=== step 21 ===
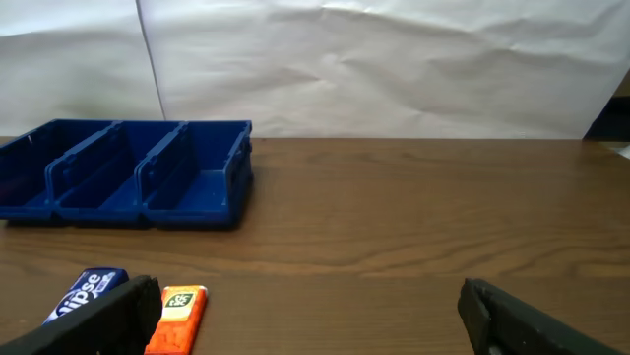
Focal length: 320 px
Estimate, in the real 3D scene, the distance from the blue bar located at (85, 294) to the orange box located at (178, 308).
The blue bar located at (85, 294) and the orange box located at (178, 308) are 2.8 inches apart.
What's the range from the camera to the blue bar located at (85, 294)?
The blue bar located at (85, 294) sits 10.0 inches from the camera.
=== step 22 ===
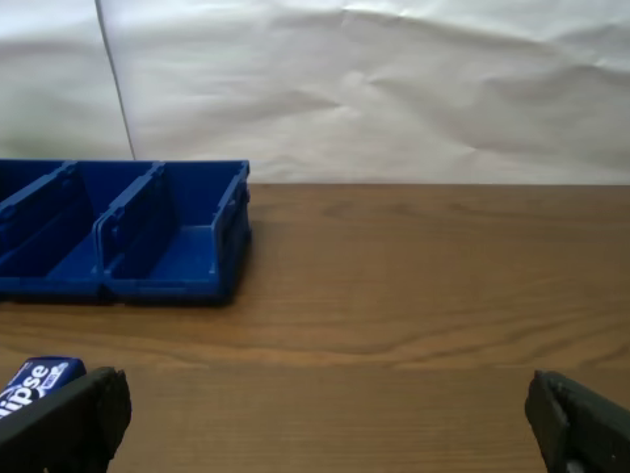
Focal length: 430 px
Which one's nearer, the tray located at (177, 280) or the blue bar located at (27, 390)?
Of the tray located at (177, 280) and the blue bar located at (27, 390), the one in front from the camera's view is the blue bar.
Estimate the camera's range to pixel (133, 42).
From the lens, pixel (133, 42) is about 23.0 inches away.
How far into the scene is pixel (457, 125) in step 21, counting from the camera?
From the look of it, pixel (457, 125) in step 21 is 26.9 inches from the camera.
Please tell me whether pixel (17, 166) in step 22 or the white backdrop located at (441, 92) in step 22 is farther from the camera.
Out of pixel (17, 166) in step 22 and the white backdrop located at (441, 92) in step 22, the one further from the camera is the white backdrop located at (441, 92) in step 22.
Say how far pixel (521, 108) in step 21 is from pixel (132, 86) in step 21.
The distance from pixel (521, 108) in step 21 to pixel (132, 86) in step 21 is 30.5 inches.
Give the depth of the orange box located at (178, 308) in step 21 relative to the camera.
The orange box located at (178, 308) in step 21 is at a depth of 10.8 inches.
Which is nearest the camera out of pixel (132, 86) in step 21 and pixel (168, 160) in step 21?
The nearer to the camera, of pixel (132, 86) in step 21 and pixel (168, 160) in step 21, is pixel (168, 160) in step 21.
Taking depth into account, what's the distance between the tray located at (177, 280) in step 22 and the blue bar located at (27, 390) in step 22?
The segment joining the tray located at (177, 280) in step 22 and the blue bar located at (27, 390) in step 22 has a length of 5.5 inches.
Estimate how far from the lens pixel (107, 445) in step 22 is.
The distance from the camera to pixel (107, 445) in step 22 is 3.6 inches.
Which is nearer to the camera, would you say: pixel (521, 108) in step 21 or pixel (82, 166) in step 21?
When pixel (521, 108) in step 21 and pixel (82, 166) in step 21 are compared by distance to the camera, the closer is pixel (82, 166) in step 21.
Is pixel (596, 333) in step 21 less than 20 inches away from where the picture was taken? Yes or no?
Yes
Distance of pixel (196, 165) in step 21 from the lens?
The image puts pixel (196, 165) in step 21 at a depth of 20.6 inches.
